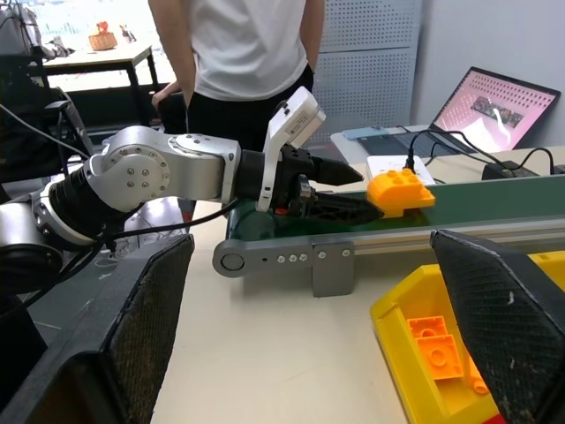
What's the 3D distance the person at (247, 52) to point (393, 158)? Roughly is fine.
Answer: About 49 cm
How far are point (455, 346) and point (114, 318) from each other? Roughly is fine.
Answer: About 28 cm
I want to know how far point (223, 352) is from point (442, 225). Roughly is fine.
Answer: About 24 cm
How far from the camera would you say the person at (247, 52) is? Roughly is fine.
Answer: About 88 cm
please estimate depth for point (393, 158)
Roughly is fine.
Answer: About 63 cm
In terms of depth, which comes first from the camera: point (455, 346) or point (223, 352)?
Answer: Point (455, 346)
Depth of point (442, 225) from the viewer? Roughly is fine.
Answer: About 34 cm
What depth would a depth sensor at the camera report for point (248, 354)? Roughly is fine.
Answer: About 32 cm
